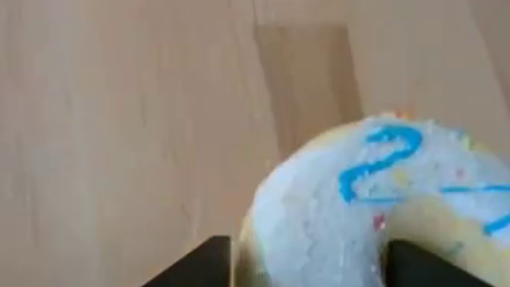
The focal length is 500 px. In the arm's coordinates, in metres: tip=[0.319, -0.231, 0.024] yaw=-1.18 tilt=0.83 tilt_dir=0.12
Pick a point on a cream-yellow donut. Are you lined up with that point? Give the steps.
Cream-yellow donut: pixel (390, 178)
Where the gripper would land if lowered vertically: (319, 265)
Error right in the picture ≈ 0.011 m
Error up in the picture ≈ 0.015 m
Picture right, in the arm's axes = (cos(yaw), sin(yaw)) = (cos(-1.18), sin(-1.18)) = (0.381, -0.925)
Picture up, in the arm's axes = (-sin(yaw), cos(yaw)) = (0.925, 0.381)
Move = error right × picture right + error up × picture up = 0.011 × (0.381, -0.925) + 0.015 × (0.925, 0.381) = (0.018, -0.004) m
Goal = tip + move = (0.319, -0.231) + (0.018, -0.004) = (0.337, -0.235) m
Length of the move = √(0.018² + (-0.004)²) = 0.018 m
Lined up (within 0.02 m)? 0.018 < 0.02, so yes
